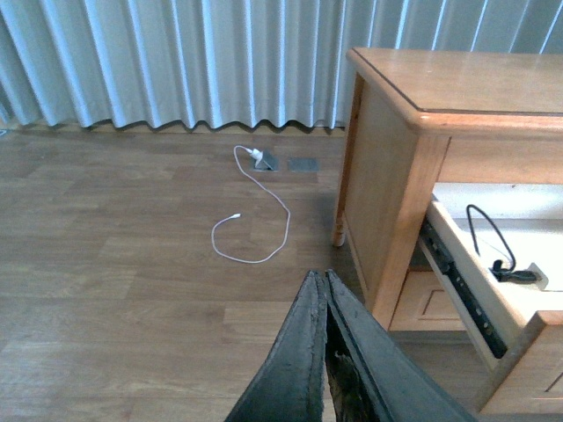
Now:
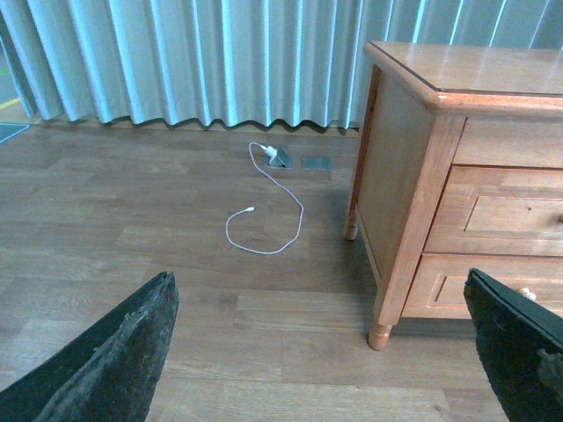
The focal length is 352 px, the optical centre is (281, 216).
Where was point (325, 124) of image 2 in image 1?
[310, 124]
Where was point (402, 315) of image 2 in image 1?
[390, 328]
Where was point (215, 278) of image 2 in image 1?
[202, 290]
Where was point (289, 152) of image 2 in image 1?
[275, 154]
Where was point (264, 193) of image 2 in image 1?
[250, 199]
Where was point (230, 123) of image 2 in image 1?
[214, 125]
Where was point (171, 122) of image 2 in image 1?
[155, 125]
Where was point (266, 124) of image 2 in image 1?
[252, 125]
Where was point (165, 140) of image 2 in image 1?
[149, 144]
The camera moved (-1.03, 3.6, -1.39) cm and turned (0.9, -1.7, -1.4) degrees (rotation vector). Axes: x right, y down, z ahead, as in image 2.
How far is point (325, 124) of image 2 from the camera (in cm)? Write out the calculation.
Same point in image 1: (310, 124)
Lens distortion: small
Corrected for the turn = (310, 124) rotated by (-0.9, 1.7, 1.4) degrees = (323, 130)
Parallax in y = 130 - 124 = 6 px, too small to triangulate
Depth ≈ 171.5 cm
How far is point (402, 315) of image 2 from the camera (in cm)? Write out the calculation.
Same point in image 1: (390, 328)
Lens distortion: small
Corrected for the turn = (390, 328) rotated by (-0.9, 1.7, 1.4) degrees = (399, 338)
Parallax in y = 338 - 315 = 23 px
Pixels from centre = 338 - 216 = 122 px
Depth = (focal length * move down - pixels from centre * move ahead) / parallax = (352 * 3.6 - 122 * (-1.39)) / 23 = (1267.2 - (-169.58)) / 23 = 1436.78 / 23 = 62.5 cm
